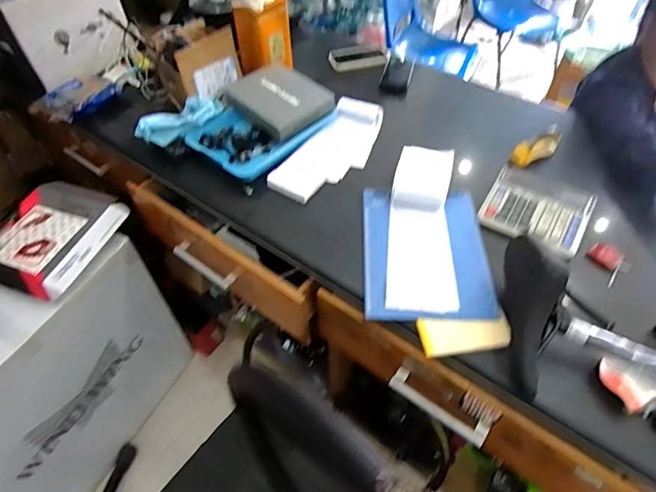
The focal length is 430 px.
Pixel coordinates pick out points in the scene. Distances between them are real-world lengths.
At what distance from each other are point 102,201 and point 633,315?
1.331 metres

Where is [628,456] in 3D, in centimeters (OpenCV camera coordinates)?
(44.3, 31.0, 63.9)

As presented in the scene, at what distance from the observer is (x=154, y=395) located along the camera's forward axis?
1450 mm

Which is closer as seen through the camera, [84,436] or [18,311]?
[18,311]

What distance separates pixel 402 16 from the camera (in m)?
2.496

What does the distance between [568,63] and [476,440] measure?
1919 millimetres

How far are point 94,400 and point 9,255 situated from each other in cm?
48.4

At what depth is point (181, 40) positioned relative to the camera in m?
1.076

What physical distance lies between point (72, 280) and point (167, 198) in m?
0.289

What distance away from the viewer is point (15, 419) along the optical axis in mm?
1015

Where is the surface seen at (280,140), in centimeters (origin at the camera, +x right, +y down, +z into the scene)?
(-10.8, -24.2, 99.3)

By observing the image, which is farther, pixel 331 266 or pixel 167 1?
pixel 167 1

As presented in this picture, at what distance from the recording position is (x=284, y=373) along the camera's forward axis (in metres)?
1.405

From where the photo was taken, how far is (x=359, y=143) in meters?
1.038

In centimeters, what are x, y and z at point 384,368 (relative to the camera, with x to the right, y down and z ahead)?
(10.7, 23.0, 81.4)

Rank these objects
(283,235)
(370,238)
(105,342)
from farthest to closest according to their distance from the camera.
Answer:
(105,342), (283,235), (370,238)

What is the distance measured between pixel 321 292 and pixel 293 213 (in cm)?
20.5

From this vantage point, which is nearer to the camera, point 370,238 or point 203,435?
point 370,238

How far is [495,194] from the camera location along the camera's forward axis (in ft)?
2.948

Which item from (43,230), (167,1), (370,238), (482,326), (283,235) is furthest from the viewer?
(167,1)

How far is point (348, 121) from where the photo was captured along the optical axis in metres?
1.066

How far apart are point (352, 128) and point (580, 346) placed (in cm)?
67.8

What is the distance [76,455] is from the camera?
1219mm
